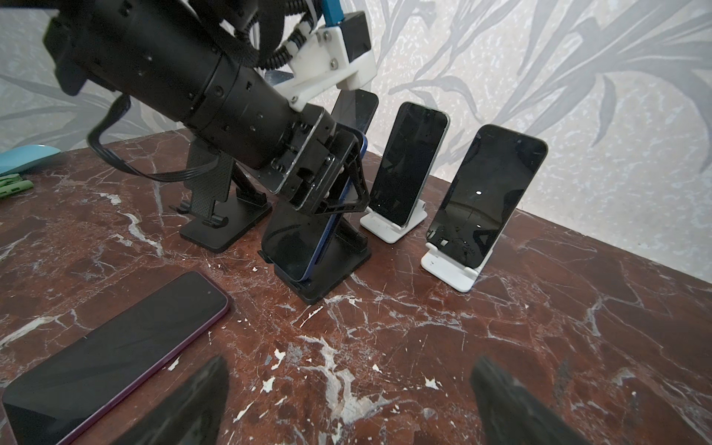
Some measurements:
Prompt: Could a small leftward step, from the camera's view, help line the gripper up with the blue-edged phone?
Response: Yes.

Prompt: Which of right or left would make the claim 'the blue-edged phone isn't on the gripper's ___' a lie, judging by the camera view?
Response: Left.

